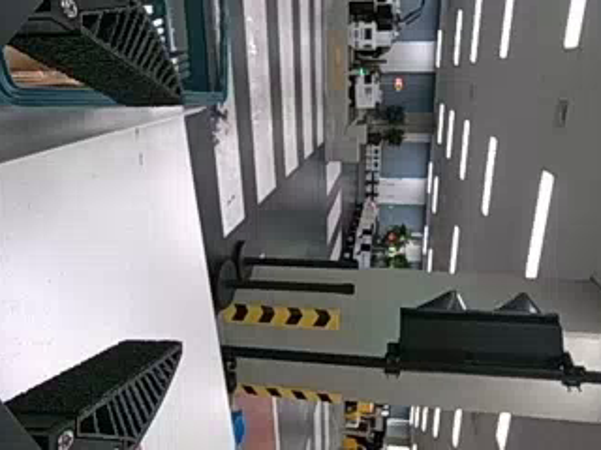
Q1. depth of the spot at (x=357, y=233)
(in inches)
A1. 415.6 in

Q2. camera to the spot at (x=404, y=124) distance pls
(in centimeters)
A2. 1379.8 cm

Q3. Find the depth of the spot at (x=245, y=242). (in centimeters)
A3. 317.6 cm

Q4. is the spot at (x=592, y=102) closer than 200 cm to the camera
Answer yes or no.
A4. no

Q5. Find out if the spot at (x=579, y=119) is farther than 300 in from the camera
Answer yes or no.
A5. no

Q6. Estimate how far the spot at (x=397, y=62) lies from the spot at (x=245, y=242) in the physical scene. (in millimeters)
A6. 12276 mm

